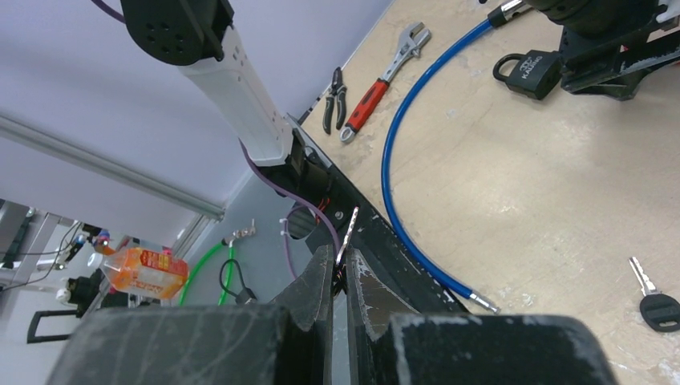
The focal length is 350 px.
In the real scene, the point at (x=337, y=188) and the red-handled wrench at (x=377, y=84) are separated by 21cm, point to point.
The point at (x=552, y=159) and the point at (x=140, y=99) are 72cm apart.
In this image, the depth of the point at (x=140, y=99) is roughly 68cm.
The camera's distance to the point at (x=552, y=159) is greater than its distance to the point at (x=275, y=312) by 35cm.
